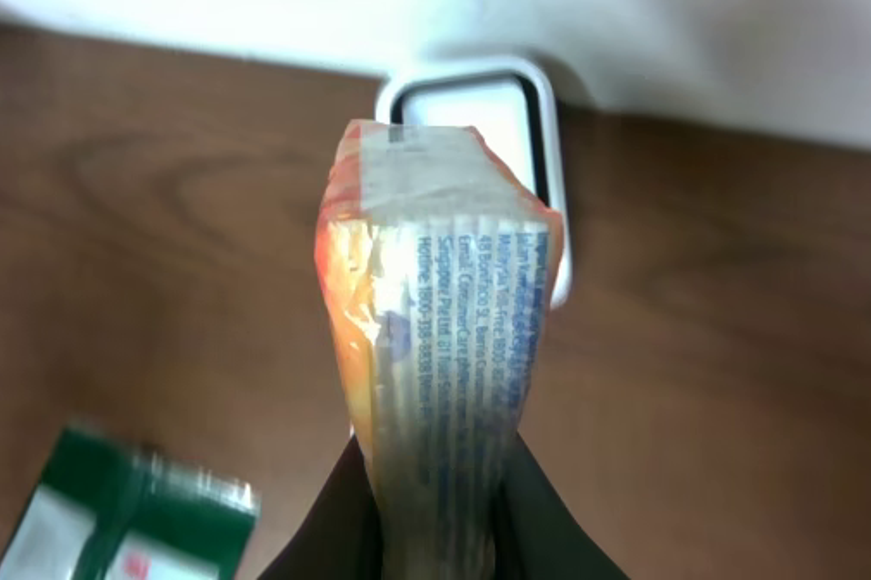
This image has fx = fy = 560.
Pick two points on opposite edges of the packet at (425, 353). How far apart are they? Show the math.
Physical size ≈ 2.3 cm
Edge pixels: (334, 347), (532, 360)
Size in pixels = √((532 - 334)² + (360 - 347)²) = 198 px
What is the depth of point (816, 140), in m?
0.334
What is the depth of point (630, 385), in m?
0.315
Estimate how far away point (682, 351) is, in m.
0.315
